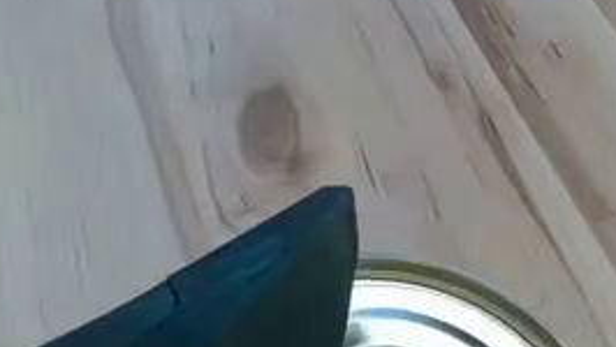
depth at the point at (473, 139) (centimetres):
20.2
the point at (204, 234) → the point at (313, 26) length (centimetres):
7.2
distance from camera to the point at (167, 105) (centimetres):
21.7
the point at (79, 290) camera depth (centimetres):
18.9
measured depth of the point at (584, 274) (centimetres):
17.7
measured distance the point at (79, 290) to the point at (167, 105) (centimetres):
5.4
